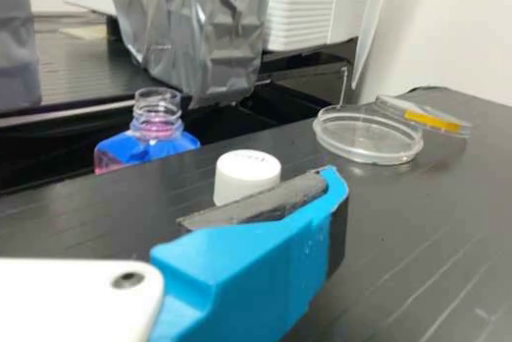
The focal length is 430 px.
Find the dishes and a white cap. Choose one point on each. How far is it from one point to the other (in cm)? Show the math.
Dishes: pixel (368, 132), depth ≈ 39.1 cm
White cap: pixel (246, 176), depth ≈ 24.3 cm
Gap across the image ≈ 10.1 cm
Depth gap = 39.1 − 24.3 = 14.8 cm
Distance = √(gap across the image² + depth gap²) = √(10.1² + 14.8²) = 17.9 cm
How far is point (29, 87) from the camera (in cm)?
34.4
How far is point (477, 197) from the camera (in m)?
0.311
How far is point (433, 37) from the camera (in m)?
0.722
